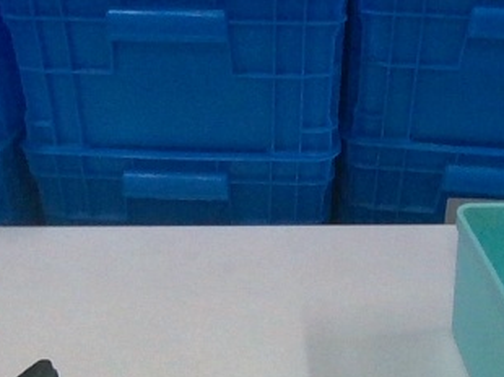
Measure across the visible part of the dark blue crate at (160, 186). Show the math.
Actual size ≈ 29.4 cm
Opposite edges: (39, 186), (330, 187)
Apparent size = √((330 - 39)² + (187 - 186)²) = 291 px
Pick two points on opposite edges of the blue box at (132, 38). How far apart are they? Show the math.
Actual size ≈ 29.2 cm
Opposite edges: (13, 38), (342, 38)
Apparent size = 342 - 13 = 329 px
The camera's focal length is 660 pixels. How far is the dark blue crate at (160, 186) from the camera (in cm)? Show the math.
Distance = focal length × actual size / apparent size = 660 × 29.4 / 291 = 66.7 cm
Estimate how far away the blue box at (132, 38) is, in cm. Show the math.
Distance = focal length × actual size / apparent size = 660 × 29.2 / 329 = 58.6 cm
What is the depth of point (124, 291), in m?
0.533
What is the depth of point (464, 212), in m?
0.443
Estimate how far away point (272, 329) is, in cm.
49.3
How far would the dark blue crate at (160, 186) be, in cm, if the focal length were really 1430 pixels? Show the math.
Distance = focal length × actual size / apparent size = 1430 × 29.4 / 291 = 144.5 cm
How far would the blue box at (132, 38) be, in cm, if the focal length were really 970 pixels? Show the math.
Distance = focal length × actual size / apparent size = 970 × 29.2 / 329 = 86.1 cm
